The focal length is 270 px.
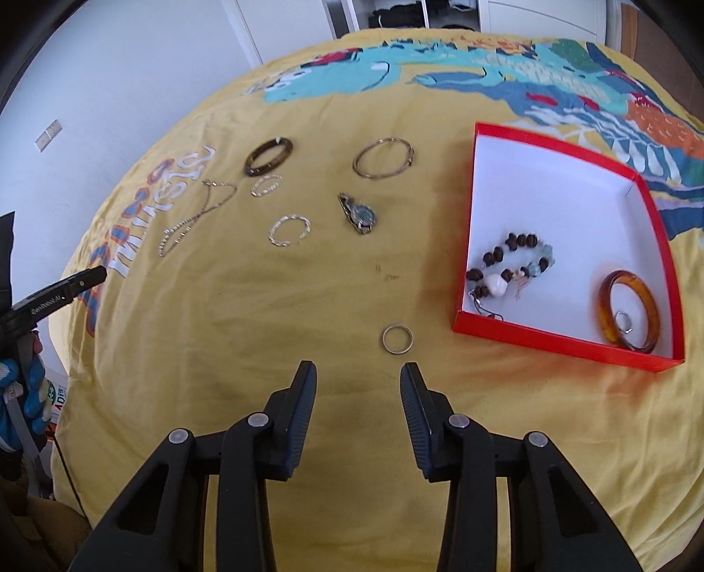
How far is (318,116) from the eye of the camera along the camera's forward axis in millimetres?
343

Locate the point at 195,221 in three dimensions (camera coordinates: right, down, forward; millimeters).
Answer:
(-202, -98, 284)

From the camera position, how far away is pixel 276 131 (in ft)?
1.151

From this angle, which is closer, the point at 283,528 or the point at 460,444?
the point at 460,444

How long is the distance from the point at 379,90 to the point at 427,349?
42.8cm

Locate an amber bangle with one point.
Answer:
[629,310]

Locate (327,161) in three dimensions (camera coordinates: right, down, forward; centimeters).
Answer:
(-3.5, -16.1, 28.4)

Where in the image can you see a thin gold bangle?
(384, 157)

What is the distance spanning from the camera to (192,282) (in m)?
0.236

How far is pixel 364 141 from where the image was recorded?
0.290 m

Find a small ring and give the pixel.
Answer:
(397, 339)

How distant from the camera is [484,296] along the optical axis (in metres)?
0.174

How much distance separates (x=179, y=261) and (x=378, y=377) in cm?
24.9

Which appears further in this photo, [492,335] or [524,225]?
[524,225]

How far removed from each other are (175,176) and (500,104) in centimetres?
55.4

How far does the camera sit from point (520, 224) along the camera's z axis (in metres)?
0.192

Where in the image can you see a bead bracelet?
[510, 263]

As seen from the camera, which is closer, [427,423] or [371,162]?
[427,423]

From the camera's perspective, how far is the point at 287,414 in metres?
0.080

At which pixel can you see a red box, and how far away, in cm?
[559, 339], 12.5 cm

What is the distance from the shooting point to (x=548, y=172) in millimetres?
207

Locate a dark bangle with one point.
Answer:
[268, 156]

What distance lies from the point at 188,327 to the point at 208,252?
84 mm
